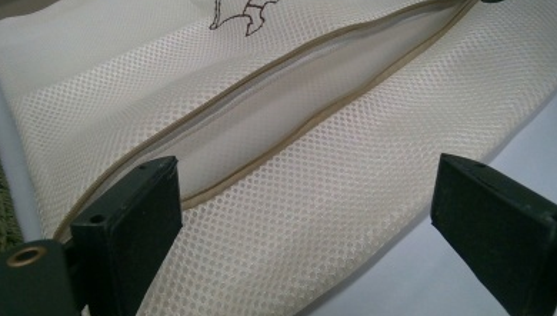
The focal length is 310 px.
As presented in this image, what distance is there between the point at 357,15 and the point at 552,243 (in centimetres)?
17.7

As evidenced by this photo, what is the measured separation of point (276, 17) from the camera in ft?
0.739

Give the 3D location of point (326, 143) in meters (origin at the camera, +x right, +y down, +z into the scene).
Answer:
(0.028, -0.008, 0.180)

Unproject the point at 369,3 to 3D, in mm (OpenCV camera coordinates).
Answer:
(63, -107, 214)

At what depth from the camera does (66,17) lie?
334 mm

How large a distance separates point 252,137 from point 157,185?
105 millimetres

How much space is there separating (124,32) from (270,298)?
0.928 feet

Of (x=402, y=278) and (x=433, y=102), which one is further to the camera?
(x=433, y=102)

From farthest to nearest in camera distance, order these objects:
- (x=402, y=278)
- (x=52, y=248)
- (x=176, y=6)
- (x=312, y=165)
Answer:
(x=176, y=6), (x=312, y=165), (x=402, y=278), (x=52, y=248)

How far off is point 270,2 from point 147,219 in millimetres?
207

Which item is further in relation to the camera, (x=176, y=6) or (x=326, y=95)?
(x=176, y=6)

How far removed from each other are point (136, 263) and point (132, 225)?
10 mm

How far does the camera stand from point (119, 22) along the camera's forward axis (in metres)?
0.310

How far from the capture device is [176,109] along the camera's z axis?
5.83 inches

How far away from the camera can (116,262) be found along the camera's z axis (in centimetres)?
6.7

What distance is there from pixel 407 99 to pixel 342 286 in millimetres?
120

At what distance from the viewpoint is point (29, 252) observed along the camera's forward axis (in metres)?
0.063

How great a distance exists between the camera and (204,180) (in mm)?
174

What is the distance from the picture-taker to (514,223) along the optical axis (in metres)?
0.070

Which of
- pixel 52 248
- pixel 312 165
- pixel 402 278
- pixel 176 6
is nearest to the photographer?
pixel 52 248

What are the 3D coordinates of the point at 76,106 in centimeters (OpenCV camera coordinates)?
(-15.0, -3.8, 22.6)

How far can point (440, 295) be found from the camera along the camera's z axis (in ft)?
0.428

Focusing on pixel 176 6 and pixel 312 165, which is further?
pixel 176 6
